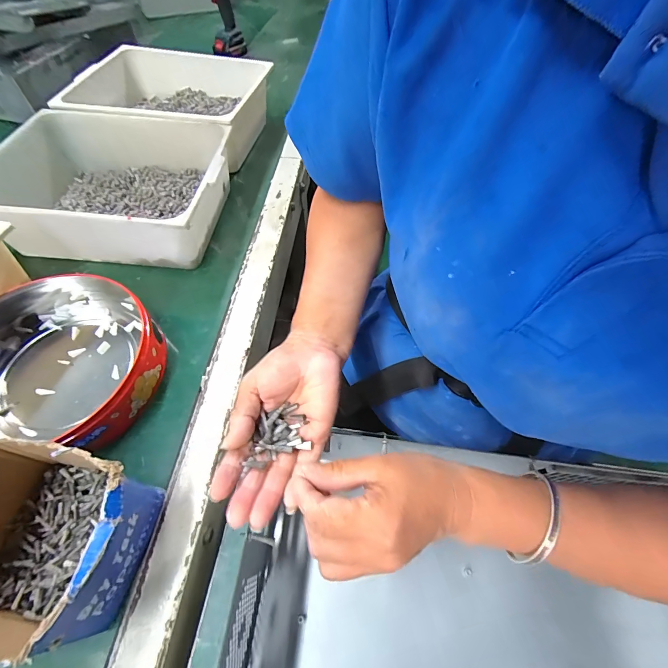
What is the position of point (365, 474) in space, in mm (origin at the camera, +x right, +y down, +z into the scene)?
(20, 90, 216)

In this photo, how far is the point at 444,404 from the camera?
32.7 centimetres

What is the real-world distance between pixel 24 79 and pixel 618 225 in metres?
1.115

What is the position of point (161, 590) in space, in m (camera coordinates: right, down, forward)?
(-0.171, 0.253, 0.335)

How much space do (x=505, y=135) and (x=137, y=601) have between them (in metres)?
0.477

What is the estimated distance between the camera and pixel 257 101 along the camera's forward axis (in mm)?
714

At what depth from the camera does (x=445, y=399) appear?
32.3 cm

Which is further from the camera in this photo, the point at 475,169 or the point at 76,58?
the point at 76,58

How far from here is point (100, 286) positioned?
520mm

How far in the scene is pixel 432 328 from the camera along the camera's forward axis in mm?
226

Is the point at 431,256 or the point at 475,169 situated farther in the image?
the point at 431,256

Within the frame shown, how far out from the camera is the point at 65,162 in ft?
2.123

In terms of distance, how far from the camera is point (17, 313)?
0.502 m

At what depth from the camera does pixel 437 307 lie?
0.704ft

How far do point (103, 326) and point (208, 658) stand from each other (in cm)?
42.8

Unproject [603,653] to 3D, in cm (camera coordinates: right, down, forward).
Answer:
(24.3, 28.8, 30.5)

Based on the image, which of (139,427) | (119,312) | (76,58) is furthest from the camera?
(76,58)

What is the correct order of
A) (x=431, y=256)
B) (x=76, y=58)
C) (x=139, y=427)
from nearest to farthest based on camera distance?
(x=431, y=256) → (x=139, y=427) → (x=76, y=58)

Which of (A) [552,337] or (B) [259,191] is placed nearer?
(A) [552,337]

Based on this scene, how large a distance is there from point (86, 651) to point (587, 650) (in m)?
0.458

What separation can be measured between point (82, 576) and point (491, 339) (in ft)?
1.124

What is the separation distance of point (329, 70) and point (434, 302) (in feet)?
0.580

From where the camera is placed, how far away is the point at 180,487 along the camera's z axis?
381 millimetres
